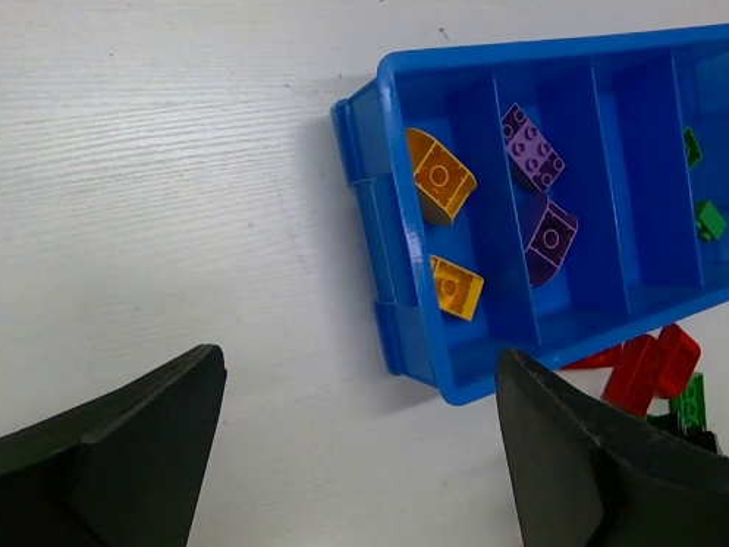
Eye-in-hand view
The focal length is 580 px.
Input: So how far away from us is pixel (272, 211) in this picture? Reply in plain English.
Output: The camera is separated from pixel (272, 211) by 37.1 centimetres.
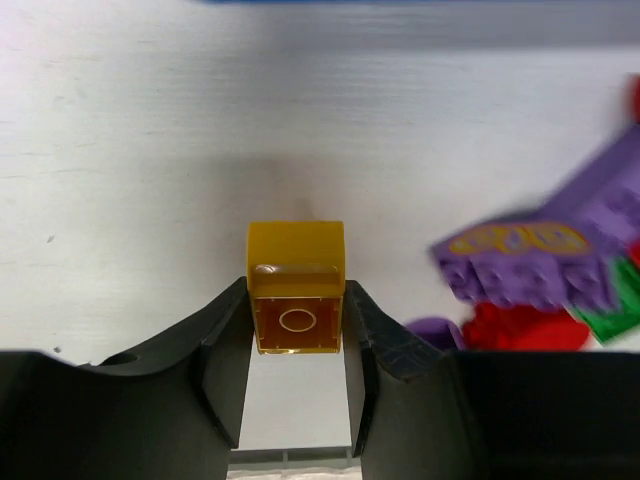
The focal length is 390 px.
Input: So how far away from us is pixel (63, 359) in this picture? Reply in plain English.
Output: The camera is separated from pixel (63, 359) by 21.1 centimetres.
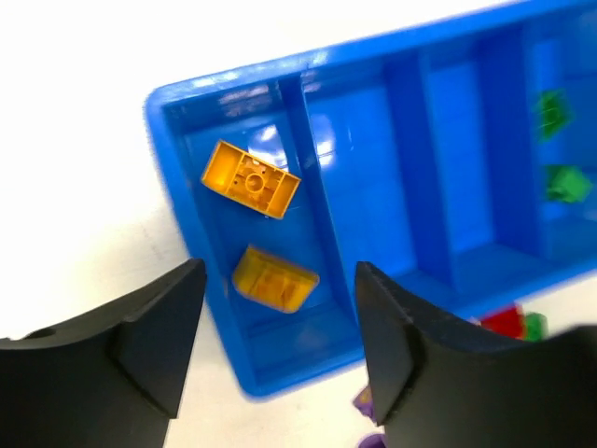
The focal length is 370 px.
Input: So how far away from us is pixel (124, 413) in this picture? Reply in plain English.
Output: The camera is separated from pixel (124, 413) by 8.1 centimetres.
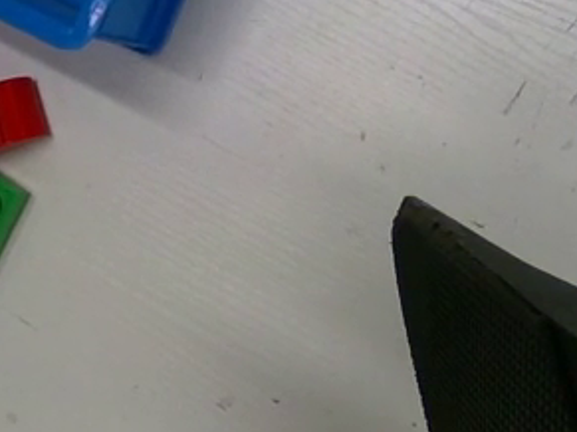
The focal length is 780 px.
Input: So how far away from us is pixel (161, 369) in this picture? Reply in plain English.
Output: The camera is separated from pixel (161, 369) by 38.8 centimetres.
